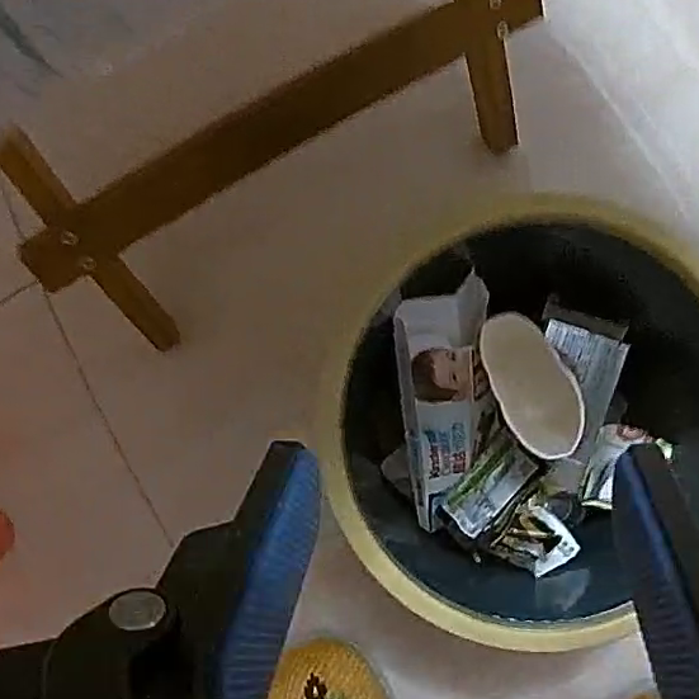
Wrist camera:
<question>Of right or left, which half of the picture contains the paper cup?</question>
<answer>right</answer>
<question>Which side of the frame should the arm head for if it wants to touch the paper cup: left or right?</question>
<answer>right</answer>
